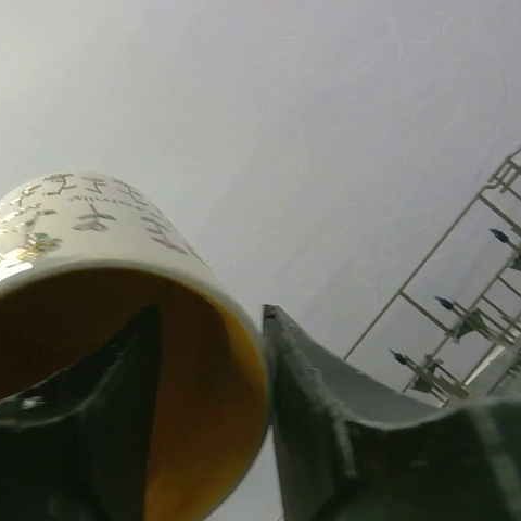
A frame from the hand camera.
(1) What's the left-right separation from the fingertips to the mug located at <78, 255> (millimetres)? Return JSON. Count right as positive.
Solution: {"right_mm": -27}
